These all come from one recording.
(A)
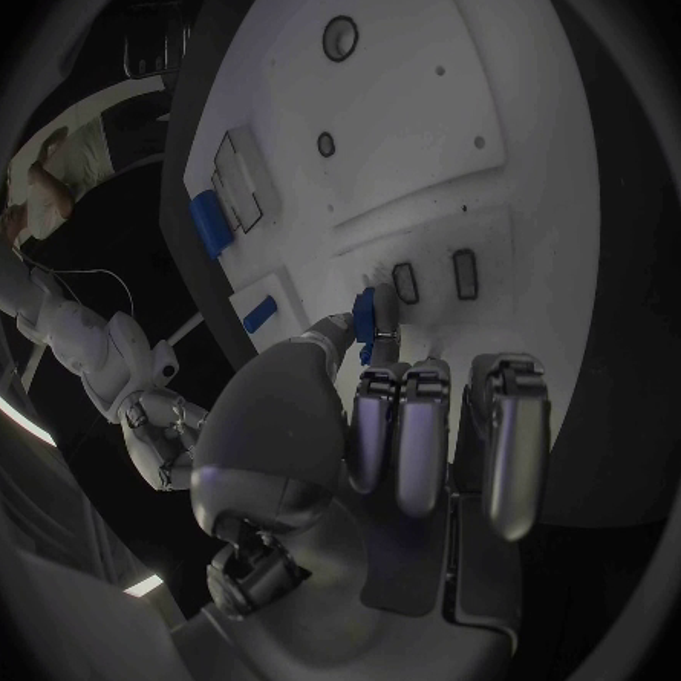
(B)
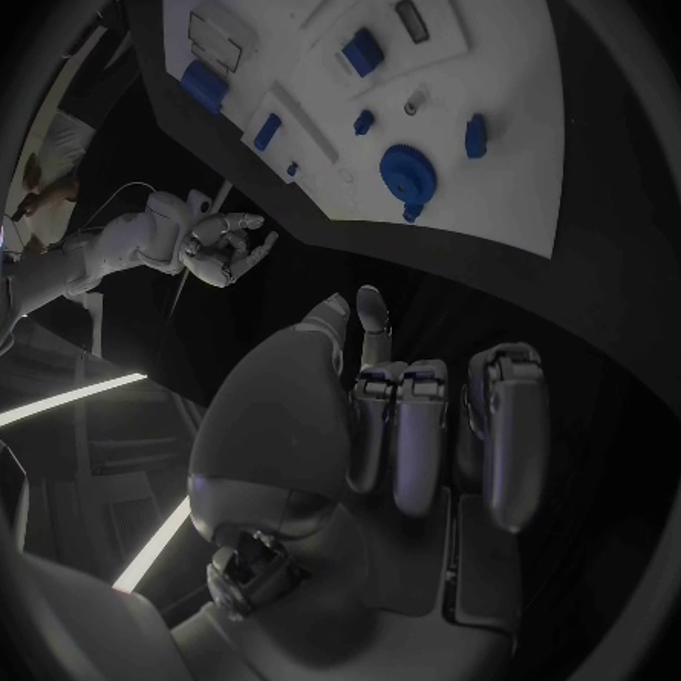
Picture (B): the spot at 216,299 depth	94.1 cm
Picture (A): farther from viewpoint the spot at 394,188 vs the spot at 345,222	The spot at 345,222
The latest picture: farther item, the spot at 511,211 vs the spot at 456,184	The spot at 456,184
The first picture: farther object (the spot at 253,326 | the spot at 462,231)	The spot at 253,326
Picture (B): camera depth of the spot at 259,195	51.3 cm
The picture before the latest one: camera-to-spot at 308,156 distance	11.4 cm
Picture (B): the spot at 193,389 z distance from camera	98.4 cm
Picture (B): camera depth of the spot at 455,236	23.5 cm
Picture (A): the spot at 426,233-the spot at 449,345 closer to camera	The spot at 426,233
